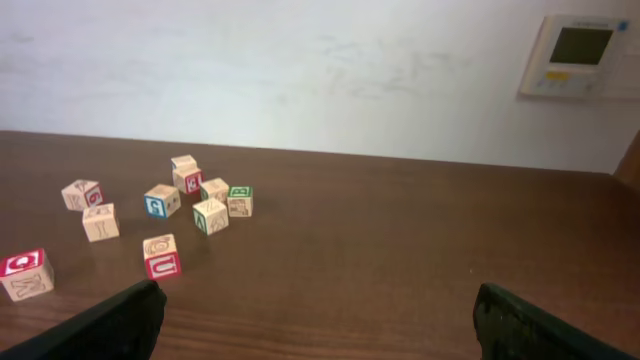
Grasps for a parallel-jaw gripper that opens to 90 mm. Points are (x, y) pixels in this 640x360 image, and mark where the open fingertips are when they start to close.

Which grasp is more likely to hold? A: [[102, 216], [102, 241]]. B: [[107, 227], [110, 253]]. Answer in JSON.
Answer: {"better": "A", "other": "finger_hits_object"}

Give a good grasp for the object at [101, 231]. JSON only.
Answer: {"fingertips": [[77, 234], [129, 222]]}

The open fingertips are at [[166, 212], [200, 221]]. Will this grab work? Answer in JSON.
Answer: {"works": false, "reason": "finger_hits_object"}

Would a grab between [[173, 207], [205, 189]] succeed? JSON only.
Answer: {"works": false, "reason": "finger_hits_object"}

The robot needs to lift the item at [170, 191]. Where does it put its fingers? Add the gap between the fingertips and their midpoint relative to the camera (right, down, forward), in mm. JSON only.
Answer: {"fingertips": [[144, 221], [184, 193]], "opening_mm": 74, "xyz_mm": [-203, 37, 432]}

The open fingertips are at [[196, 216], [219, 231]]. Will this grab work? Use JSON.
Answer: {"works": true}

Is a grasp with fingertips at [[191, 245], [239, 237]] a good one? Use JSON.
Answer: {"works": false, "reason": "misses"}

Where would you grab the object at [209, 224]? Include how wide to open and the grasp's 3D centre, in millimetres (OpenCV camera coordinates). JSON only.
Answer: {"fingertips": [[189, 226], [233, 219]], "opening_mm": 54, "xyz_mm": [-132, 55, 408]}

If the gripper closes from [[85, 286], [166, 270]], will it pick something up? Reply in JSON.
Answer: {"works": false, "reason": "finger_hits_object"}

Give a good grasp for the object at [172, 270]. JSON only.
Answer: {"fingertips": [[136, 270], [188, 256]]}

